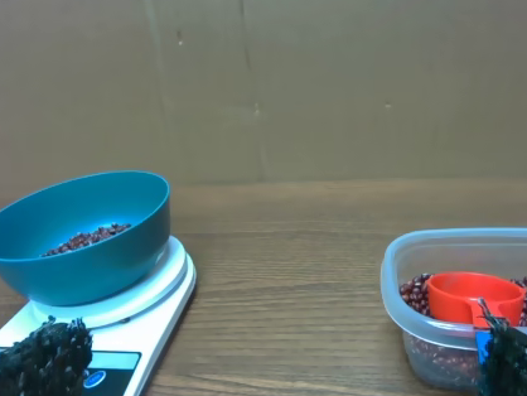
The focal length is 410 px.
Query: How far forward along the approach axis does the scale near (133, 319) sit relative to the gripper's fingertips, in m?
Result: Estimated 0.200 m.
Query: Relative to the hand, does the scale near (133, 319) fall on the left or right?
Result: Left, judging by the image.
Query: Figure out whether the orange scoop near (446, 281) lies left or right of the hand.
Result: For the orange scoop near (446, 281), it's right.
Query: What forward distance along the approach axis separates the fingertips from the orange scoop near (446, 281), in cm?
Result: Around 18.8 cm to go.
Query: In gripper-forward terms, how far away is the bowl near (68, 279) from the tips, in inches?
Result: 7.4 in ahead.
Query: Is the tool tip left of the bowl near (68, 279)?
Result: No.
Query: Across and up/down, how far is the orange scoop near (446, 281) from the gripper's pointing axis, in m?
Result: Move 0.119 m right and 0.119 m down.
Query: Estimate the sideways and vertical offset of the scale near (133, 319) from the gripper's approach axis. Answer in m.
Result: It's 0.135 m left and 0.169 m down.
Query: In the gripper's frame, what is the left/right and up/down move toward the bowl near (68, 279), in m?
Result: Move 0.174 m left and 0.119 m down.
